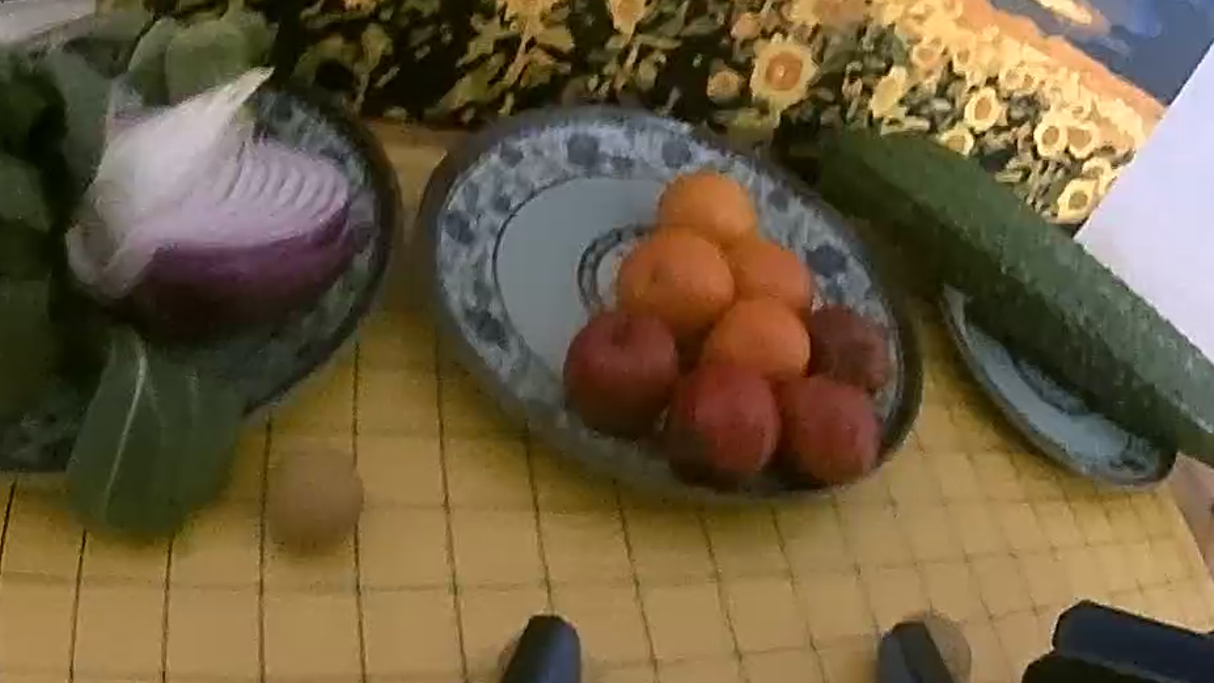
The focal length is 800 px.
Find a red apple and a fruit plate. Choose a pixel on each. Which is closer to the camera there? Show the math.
Red apple: pixel (621, 363), depth ≈ 20.6 cm
Fruit plate: pixel (1050, 417), depth ≈ 32.8 cm
Depths: 20.6 < 32.8
Closer: red apple
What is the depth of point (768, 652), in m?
0.210
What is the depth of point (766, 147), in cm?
33.8
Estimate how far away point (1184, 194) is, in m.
0.401
